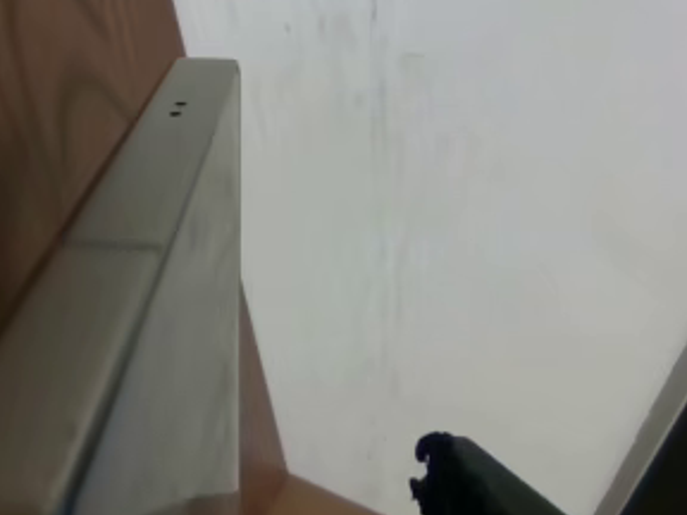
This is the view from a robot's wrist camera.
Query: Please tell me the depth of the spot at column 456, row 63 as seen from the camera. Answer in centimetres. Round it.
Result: About 45 cm.
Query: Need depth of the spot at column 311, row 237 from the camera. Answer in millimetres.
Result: 644 mm from the camera.
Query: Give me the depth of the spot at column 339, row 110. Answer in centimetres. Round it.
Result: About 52 cm.
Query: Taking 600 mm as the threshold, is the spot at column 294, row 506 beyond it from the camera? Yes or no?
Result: Yes.
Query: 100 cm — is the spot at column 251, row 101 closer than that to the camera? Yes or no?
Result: Yes.
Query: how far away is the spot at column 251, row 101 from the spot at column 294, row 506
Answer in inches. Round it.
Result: Just about 28 in.
